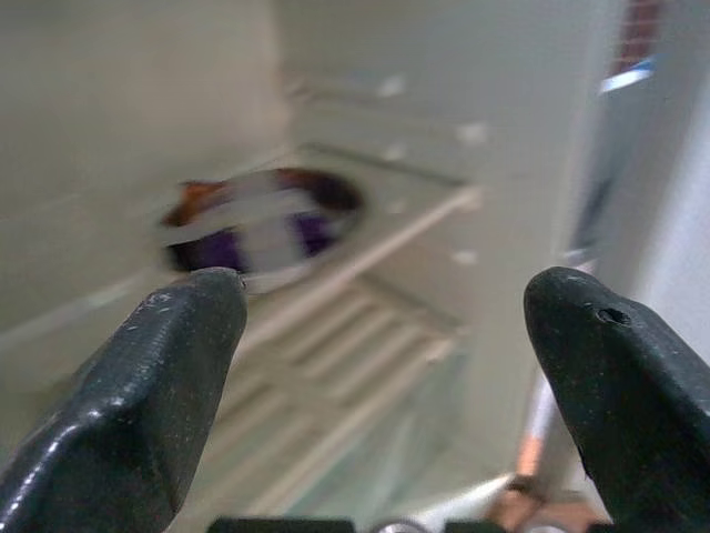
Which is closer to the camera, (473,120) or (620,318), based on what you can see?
(620,318)

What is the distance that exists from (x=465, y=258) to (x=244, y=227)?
243 mm

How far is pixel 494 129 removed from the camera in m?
0.378

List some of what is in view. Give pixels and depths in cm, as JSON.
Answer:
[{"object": "dark round plate", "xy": [267, 218], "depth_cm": 33.3}]

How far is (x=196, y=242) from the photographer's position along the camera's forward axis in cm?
32.0

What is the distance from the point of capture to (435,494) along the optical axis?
1.967 feet

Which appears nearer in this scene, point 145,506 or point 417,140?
point 145,506

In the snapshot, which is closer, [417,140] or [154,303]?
[154,303]

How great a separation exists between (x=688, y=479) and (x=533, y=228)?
0.366 metres

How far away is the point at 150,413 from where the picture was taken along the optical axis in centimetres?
6.1

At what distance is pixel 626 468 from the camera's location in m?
0.069

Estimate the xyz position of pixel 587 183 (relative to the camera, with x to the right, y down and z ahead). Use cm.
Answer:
(17.8, -6.3, 35.7)

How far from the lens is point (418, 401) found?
0.506 metres

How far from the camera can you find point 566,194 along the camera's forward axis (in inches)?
14.46

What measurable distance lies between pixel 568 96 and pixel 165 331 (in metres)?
0.341

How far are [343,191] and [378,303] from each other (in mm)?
197

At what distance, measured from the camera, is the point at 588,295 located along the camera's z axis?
3.25 inches

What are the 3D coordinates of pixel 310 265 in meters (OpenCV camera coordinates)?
(-0.035, 0.002, 0.295)
